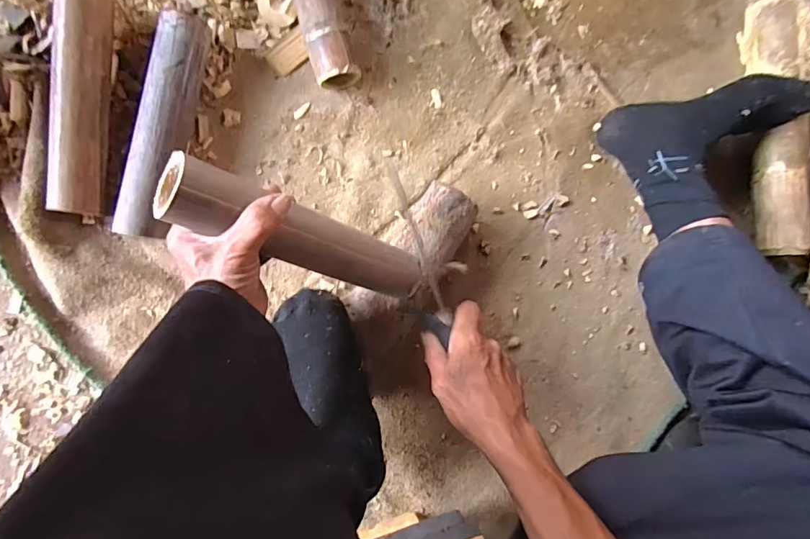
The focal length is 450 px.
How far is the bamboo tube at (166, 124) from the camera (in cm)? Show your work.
Endpoints: (190, 14), (139, 236)
True size ≈ 27.3 cm
Size in the image = √((190 - 139)² + (236 - 14)²) = 228 px
Distance from the camera = focal length × true size / size in the image = 450 × 27.3 / 228 = 53.9 cm
